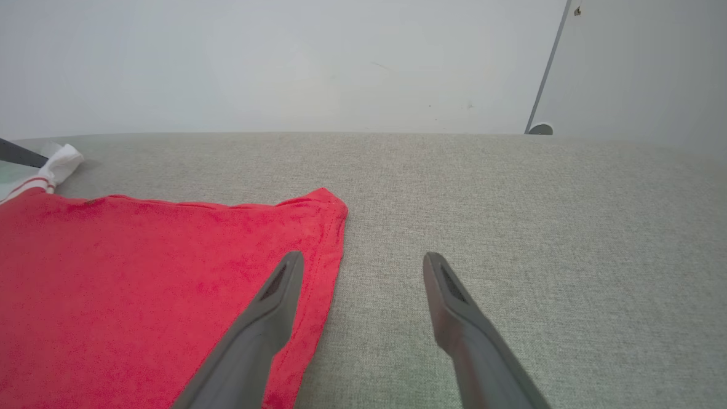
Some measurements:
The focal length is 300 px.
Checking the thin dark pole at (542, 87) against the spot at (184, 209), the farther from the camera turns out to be the thin dark pole at (542, 87).
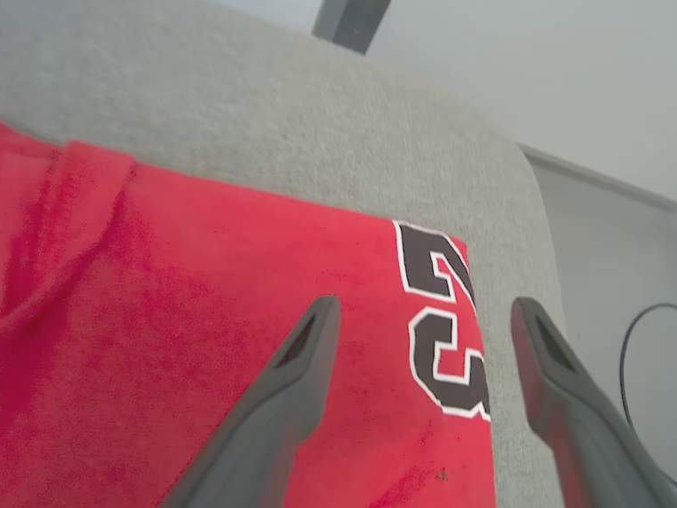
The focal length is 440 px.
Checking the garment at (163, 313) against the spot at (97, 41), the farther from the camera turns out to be the spot at (97, 41).
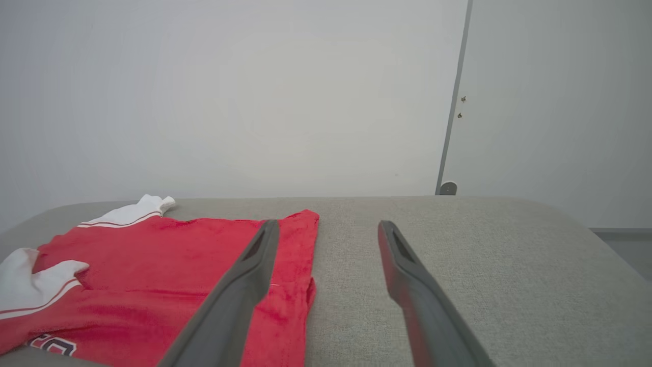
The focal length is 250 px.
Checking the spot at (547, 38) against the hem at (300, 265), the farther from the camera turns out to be the spot at (547, 38).
